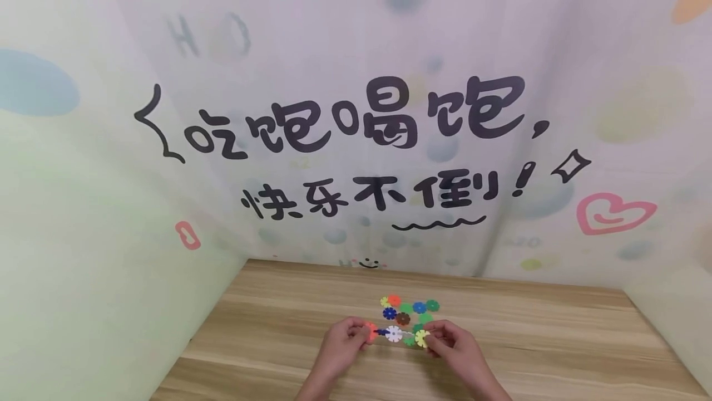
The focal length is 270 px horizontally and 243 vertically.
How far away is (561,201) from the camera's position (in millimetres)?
543

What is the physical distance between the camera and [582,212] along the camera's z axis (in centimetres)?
55.0

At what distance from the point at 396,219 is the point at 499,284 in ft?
1.18

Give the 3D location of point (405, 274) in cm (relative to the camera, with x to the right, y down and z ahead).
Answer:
(13.5, 22.7, 73.7)

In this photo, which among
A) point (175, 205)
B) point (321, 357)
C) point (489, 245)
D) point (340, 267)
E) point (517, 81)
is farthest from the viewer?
point (340, 267)

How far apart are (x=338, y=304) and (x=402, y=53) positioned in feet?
1.96

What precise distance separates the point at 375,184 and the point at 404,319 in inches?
13.97

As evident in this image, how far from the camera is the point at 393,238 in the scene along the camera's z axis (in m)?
0.65

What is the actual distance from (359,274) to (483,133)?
0.51 m

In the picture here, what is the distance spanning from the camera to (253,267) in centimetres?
78.7

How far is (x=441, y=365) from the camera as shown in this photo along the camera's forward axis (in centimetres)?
53.1

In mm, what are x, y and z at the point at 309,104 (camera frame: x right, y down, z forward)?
(-83, -184, 463)

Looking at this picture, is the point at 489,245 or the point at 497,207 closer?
the point at 497,207

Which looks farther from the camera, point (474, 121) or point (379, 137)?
point (379, 137)

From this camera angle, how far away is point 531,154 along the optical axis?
1.527 ft

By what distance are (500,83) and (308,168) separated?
363 millimetres

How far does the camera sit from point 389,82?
0.42 m

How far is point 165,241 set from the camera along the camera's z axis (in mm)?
560

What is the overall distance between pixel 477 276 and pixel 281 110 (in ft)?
2.18

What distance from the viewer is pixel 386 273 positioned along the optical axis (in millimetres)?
744

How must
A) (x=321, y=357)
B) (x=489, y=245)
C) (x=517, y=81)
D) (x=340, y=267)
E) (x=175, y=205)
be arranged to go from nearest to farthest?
1. (x=517, y=81)
2. (x=321, y=357)
3. (x=175, y=205)
4. (x=489, y=245)
5. (x=340, y=267)

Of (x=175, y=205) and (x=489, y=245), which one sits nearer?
(x=175, y=205)

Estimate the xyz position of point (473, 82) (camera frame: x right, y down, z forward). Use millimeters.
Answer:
(174, -193, 396)
